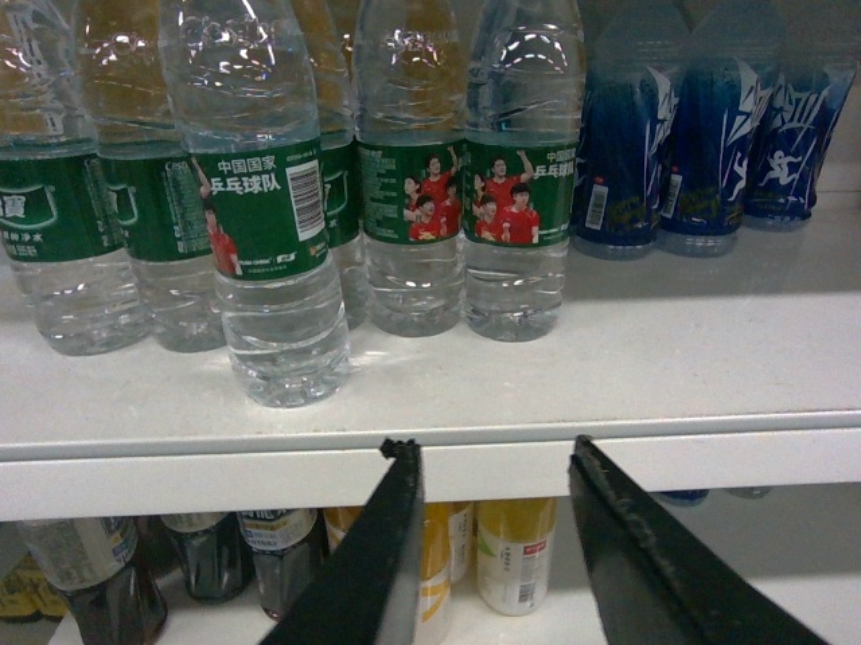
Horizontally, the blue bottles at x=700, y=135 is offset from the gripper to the right.
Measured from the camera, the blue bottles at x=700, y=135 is 0.420 m away.
